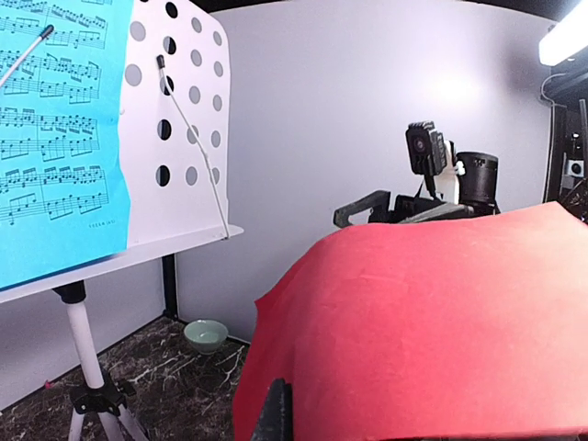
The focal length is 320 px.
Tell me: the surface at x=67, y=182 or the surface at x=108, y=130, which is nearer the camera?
the surface at x=67, y=182

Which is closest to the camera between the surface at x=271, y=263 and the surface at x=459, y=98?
the surface at x=459, y=98

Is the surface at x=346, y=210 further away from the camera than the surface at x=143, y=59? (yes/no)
yes

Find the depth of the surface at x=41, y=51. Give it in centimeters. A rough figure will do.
approximately 14 cm

